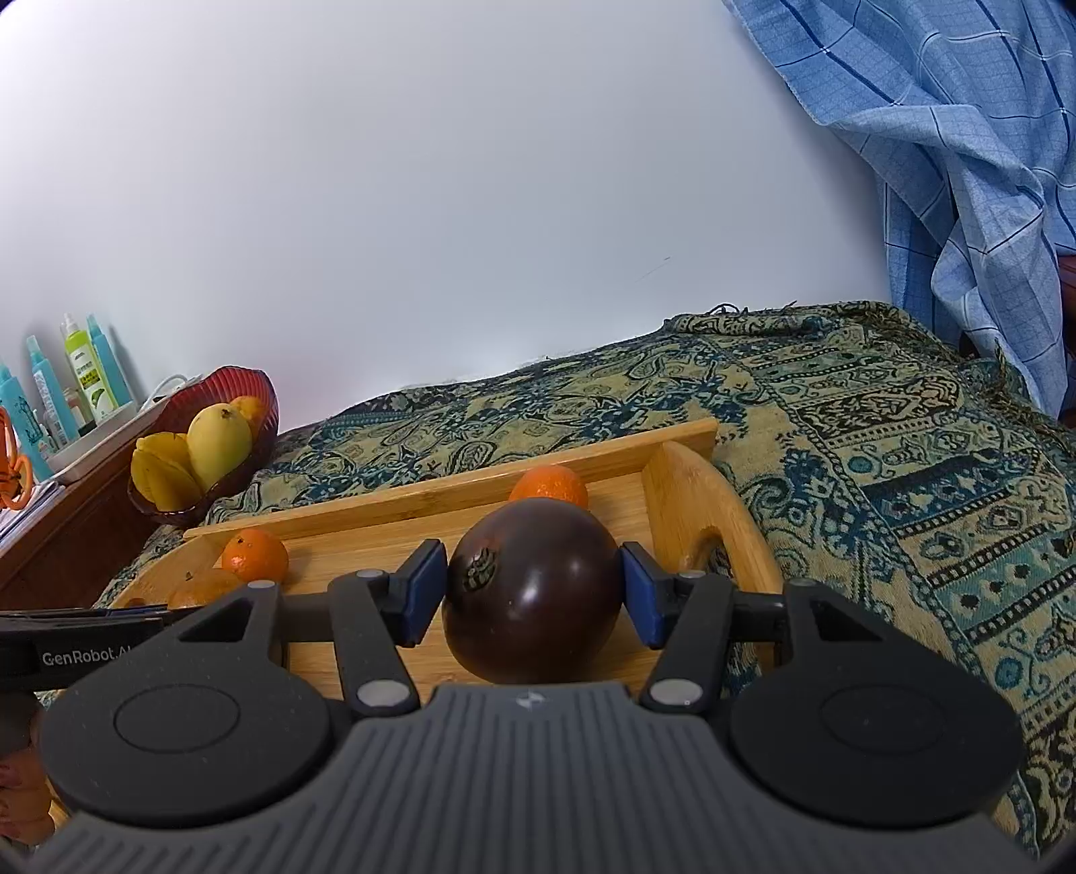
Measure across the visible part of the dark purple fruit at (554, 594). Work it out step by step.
Actual size: about 4.5 cm
Edges: (449, 580), (620, 603)
Size in pixels = sqrt((620 - 449)^2 + (603 - 580)^2) = 173 px
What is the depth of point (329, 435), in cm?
49.2
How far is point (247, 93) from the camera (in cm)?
47.5
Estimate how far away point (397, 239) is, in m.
0.561
